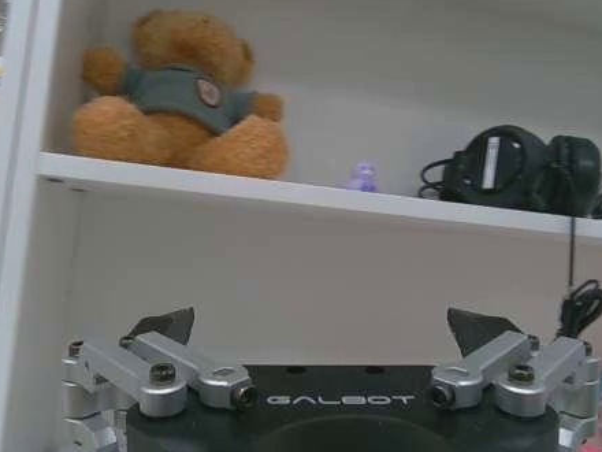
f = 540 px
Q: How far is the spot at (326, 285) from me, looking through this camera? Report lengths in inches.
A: 28.6 inches
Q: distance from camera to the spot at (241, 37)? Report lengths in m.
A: 0.697 metres
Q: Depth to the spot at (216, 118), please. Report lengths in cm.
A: 57.7 centimetres
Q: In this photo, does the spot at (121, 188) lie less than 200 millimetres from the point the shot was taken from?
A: No
